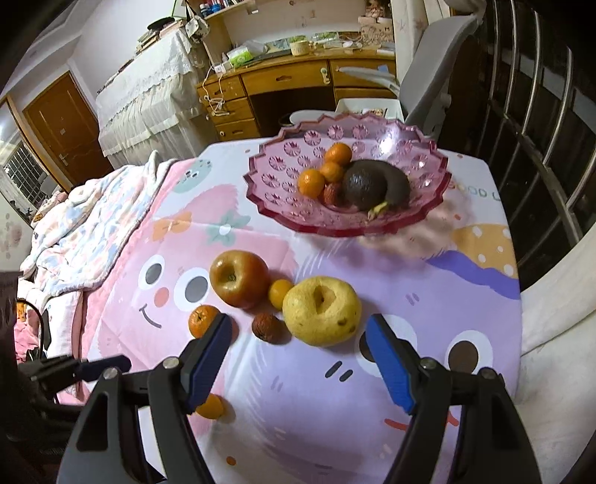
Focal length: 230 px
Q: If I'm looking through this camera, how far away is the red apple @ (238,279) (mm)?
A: 228
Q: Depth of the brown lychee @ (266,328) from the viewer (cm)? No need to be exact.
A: 22
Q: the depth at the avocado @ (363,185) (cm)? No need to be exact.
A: 26
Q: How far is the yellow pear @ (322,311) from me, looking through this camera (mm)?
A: 189
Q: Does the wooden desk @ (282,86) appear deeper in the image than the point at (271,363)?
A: Yes.
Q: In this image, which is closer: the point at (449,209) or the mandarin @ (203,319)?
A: mandarin @ (203,319)
